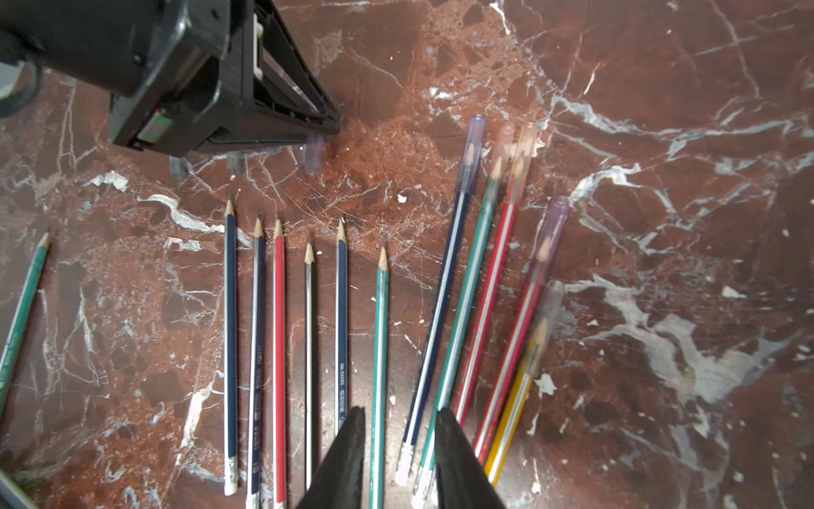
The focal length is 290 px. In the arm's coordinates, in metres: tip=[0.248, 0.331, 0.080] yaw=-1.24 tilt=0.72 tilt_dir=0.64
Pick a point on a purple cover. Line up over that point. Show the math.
Purple cover: at (312, 151)
Spot straight below the gripper: (430, 382)
Error right in the image ≈ -0.080 m
Error up in the image ≈ 0.140 m
Image right, in the arm's axes = (cos(yaw), sin(yaw)) = (cos(-1.24), sin(-1.24)) = (0.325, -0.946)
Image up, in the arm's axes = (-sin(yaw), cos(yaw)) = (0.946, 0.325)
Move = error right × image right + error up × image up = -0.080 × (0.325, -0.946) + 0.140 × (0.946, 0.325) = (0.106, 0.121) m
New position = tip + move = (0.248, 0.331) + (0.106, 0.121) = (0.354, 0.452) m
Distance to move = √(0.106² + 0.121²) = 0.161 m
Lined up before moving (within 0.02 m)? 0.161 ≥ 0.02, so no
